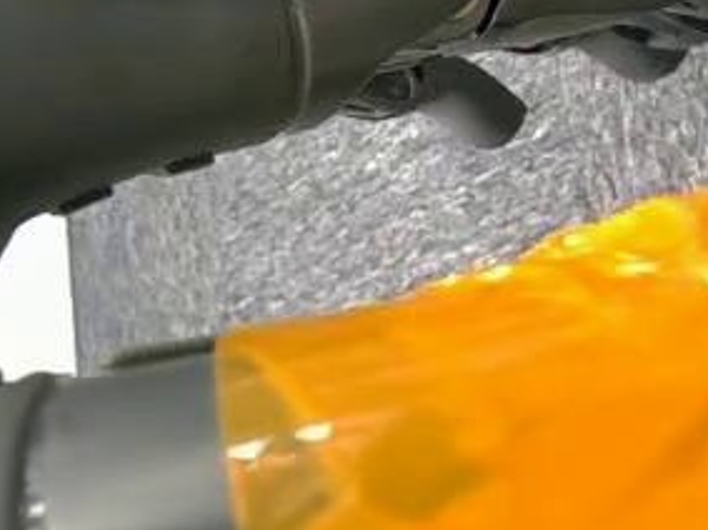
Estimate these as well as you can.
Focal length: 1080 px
| the surface at (451, 221) camera depth | 888 millimetres |
| depth of the surface at (614, 196) | 761 millimetres |
| the surface at (569, 176) camera distance | 795 millimetres |
| distance from camera to the surface at (651, 151) | 735 millimetres |
| the surface at (569, 176)–the surface at (651, 151) distance | 77 millimetres |
